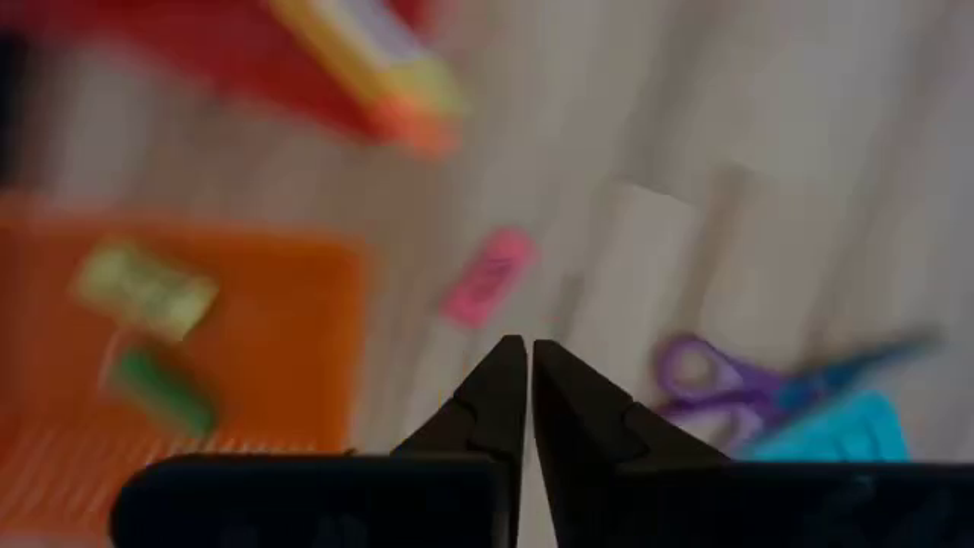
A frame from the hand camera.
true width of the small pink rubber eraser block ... 2.3cm
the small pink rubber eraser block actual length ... 5.3cm
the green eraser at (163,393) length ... 4.7cm
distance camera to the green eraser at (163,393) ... 20.0cm
